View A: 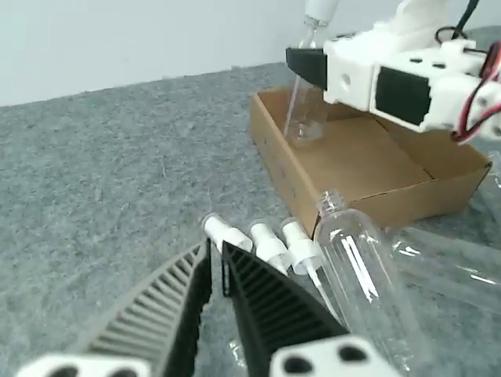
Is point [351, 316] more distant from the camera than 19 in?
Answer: no
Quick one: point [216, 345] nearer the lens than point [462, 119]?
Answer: no
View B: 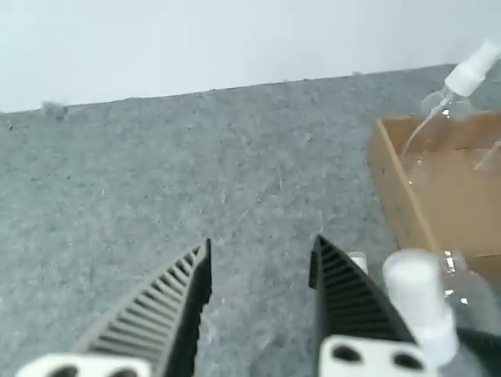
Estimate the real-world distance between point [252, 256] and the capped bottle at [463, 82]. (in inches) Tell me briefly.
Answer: Roughly 9.4 in in a straight line.
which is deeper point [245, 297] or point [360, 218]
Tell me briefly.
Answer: Point [360, 218].
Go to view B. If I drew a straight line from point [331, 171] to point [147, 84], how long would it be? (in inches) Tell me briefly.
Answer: 10.8 in
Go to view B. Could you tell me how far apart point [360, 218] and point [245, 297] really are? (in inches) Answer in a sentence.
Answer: They're about 5.1 in apart.
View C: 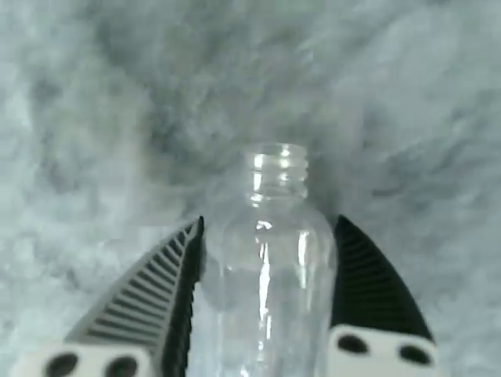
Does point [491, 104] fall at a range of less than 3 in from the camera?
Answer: no
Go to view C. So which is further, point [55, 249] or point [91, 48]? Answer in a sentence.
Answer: Point [55, 249] is the farther one.
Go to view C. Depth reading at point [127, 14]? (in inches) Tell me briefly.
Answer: 4.1 in from the camera.
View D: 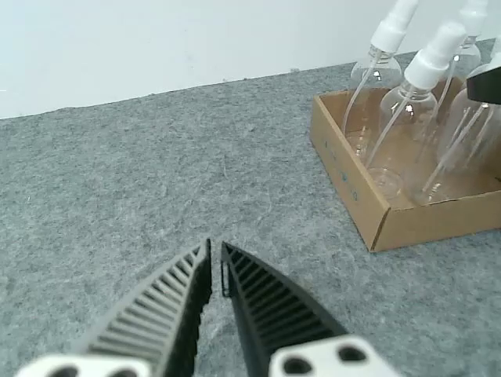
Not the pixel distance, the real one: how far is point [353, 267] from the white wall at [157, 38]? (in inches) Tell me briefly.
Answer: Roughly 14.0 in.
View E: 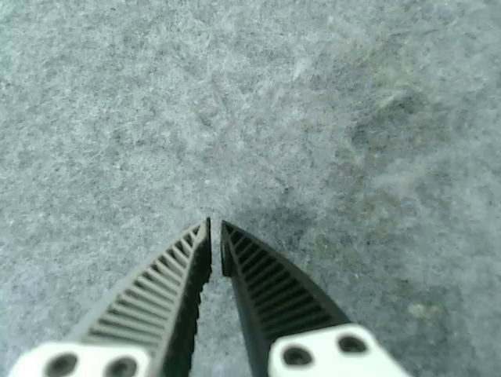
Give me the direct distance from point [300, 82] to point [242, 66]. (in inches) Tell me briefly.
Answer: Approximately 1.1 in.
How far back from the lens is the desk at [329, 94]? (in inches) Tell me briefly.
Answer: Roughly 6.5 in from the viewpoint.
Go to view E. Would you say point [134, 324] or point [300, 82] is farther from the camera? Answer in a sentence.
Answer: Point [300, 82] is deeper.
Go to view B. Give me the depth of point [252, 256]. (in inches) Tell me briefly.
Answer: Approximately 12.0 in.
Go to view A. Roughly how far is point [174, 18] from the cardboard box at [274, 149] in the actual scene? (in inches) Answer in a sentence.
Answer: They're about 10.1 in apart.
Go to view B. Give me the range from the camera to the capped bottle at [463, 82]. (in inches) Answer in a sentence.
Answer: I'd estimate 12.1 in.
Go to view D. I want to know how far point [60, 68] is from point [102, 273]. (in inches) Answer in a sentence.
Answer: I'd say 11.4 in.
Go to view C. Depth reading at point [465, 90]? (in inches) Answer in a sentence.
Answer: The camera is 4.3 in from point [465, 90].
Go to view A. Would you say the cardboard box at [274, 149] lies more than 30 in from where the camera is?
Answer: no
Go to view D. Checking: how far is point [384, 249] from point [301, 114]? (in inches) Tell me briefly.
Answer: Just about 7.3 in.
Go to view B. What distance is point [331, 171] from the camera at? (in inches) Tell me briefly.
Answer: Maybe 14.3 in.
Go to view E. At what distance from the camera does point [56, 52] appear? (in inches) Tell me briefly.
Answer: Somewhere near 7.2 in.
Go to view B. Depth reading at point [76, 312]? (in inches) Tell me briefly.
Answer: Approximately 11.3 in.
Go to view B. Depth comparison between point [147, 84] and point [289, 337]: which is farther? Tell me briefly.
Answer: point [147, 84]
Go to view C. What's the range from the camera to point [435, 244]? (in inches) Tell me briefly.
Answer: 5.1 in, roughly.
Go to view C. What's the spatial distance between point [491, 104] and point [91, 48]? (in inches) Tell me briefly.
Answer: About 4.9 in apart.
